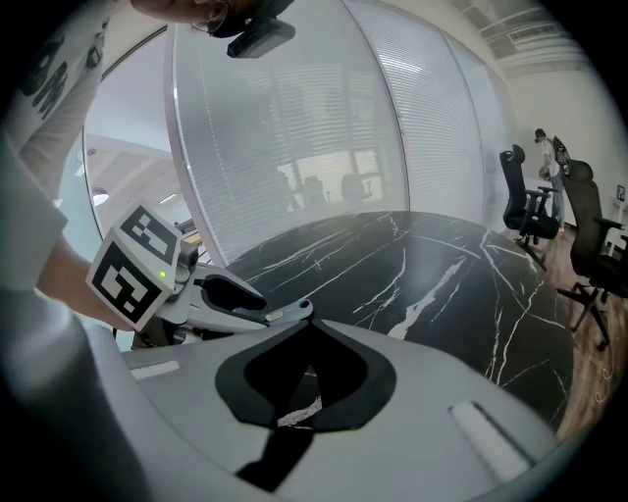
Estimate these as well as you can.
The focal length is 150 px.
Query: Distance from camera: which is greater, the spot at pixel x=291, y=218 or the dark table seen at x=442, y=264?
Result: the spot at pixel x=291, y=218
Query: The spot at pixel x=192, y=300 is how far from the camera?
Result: around 12.0 cm
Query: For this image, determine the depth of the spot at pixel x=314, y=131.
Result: around 55.8 cm
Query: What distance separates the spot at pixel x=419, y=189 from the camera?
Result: around 73.4 cm
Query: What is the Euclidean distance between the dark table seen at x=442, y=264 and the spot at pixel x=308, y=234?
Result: around 41.4 cm
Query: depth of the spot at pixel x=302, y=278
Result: around 29.7 cm
